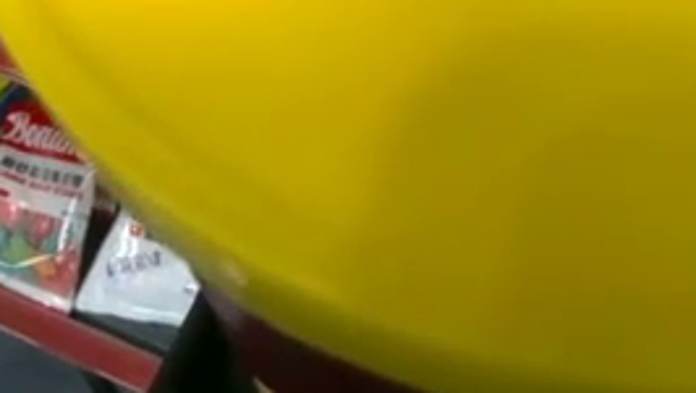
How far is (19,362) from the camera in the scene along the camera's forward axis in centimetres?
114.1

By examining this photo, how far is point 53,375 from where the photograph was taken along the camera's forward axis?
44.40 inches

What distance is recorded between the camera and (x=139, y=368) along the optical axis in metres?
0.72

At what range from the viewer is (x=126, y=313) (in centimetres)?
71.2

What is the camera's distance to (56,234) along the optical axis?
29.02 inches
